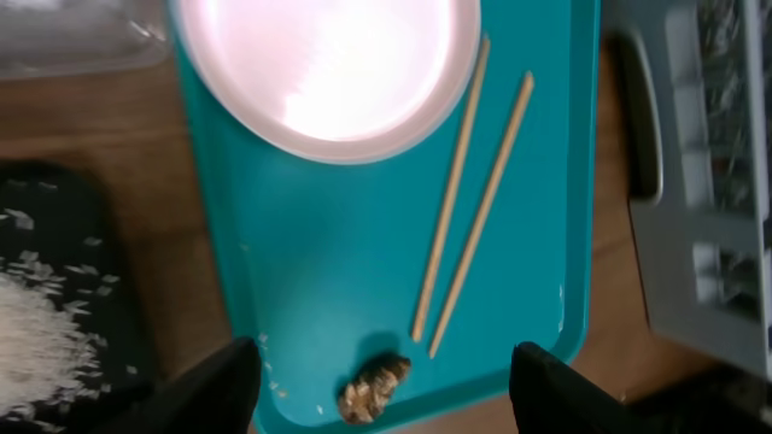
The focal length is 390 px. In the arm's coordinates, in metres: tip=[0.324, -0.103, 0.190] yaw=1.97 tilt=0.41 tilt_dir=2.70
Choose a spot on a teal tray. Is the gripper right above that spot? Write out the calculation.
Teal tray: pixel (322, 228)
Going straight down, the gripper lands at: (300, 215)
Offset right in the image ≈ 0.015 m
Offset up in the image ≈ -0.010 m
Image right, in the arm's axes = (cos(yaw), sin(yaw)) = (cos(1.97), sin(1.97)) = (-0.389, 0.921)
Image up, in the arm's axes = (-sin(yaw), cos(yaw)) = (-0.921, -0.389)
Move = offset right * image right + offset up * image up = 0.015 * (-0.389, 0.921) + (-0.010) * (-0.921, -0.389) = (0.003, 0.018) m
Goal = tip + move = (0.324, -0.103) + (0.003, 0.018) = (0.327, -0.085) m
Distance to move = sqrt(0.003^2 + 0.018^2) = 0.018 m
Lined up (within 0.02 m)? 0.018 < 0.02, so yes
